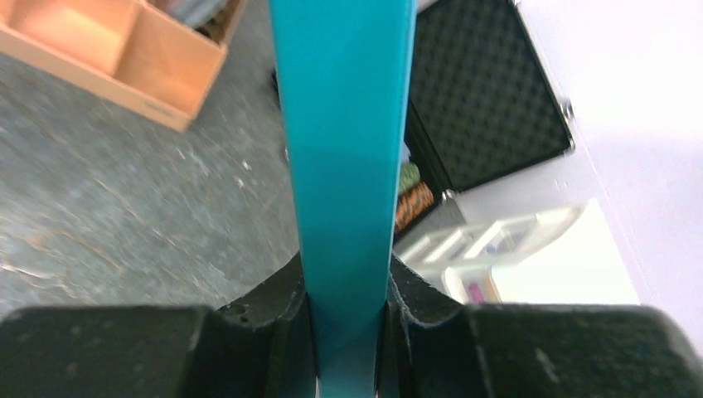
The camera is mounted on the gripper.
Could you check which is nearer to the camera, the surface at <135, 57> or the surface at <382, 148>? the surface at <382, 148>
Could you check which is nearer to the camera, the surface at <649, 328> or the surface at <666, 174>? the surface at <649, 328>
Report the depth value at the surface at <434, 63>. approximately 58.3 cm
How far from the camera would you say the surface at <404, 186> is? approximately 56.1 cm
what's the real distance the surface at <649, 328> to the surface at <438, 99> approximately 60.8 cm
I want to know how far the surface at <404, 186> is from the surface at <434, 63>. approximately 21.1 cm
